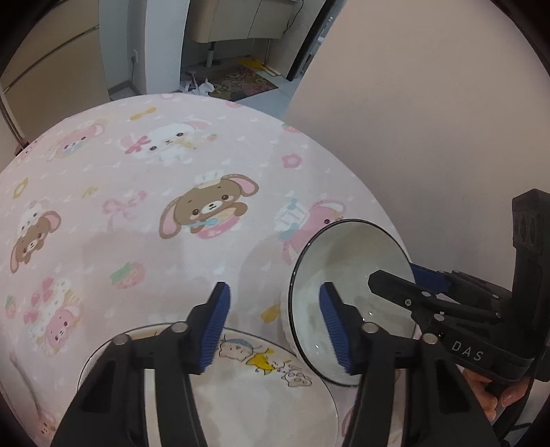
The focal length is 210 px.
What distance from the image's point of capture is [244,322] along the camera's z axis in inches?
5.98

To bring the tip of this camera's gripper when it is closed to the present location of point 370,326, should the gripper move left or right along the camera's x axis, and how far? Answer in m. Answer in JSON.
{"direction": "right", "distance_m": 0.040}

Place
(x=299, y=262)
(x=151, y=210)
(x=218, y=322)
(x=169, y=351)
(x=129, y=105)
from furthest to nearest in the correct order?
(x=129, y=105) > (x=151, y=210) > (x=299, y=262) > (x=218, y=322) > (x=169, y=351)

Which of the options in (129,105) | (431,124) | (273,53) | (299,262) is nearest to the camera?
(299,262)

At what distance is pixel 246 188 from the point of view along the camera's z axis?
0.641ft

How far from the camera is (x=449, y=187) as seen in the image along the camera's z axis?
25.5 cm

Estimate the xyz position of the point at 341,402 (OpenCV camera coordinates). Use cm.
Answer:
(6.3, 16.2, 14.6)

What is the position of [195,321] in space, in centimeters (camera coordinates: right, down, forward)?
(-3.4, 3.8, 8.1)

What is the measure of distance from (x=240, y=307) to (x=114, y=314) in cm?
10.3

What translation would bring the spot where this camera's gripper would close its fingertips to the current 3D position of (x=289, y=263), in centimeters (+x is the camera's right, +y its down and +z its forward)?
(1.3, -0.8, 5.1)

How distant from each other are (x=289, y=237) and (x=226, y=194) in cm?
7.0

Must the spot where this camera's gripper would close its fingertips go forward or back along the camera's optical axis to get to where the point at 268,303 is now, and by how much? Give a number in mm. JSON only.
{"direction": "forward", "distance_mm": 33}

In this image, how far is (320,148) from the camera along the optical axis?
0.251 meters

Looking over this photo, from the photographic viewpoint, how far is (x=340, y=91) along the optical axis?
298mm

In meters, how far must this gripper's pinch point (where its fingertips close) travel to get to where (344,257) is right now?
0.066

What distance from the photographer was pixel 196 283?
15.1 centimetres

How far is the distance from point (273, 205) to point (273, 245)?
0.039 meters

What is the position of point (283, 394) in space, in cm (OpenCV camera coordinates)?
(0.7, 12.6, 12.9)

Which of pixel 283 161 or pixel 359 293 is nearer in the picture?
pixel 359 293

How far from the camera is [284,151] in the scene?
0.229 metres

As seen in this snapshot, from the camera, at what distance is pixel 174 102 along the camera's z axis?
0.685 feet

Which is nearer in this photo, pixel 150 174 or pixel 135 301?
pixel 135 301

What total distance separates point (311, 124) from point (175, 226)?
0.351 m

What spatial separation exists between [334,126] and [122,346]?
42.2cm

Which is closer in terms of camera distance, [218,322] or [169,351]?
[169,351]

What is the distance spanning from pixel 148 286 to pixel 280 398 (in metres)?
0.135

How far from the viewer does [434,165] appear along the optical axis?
257 millimetres
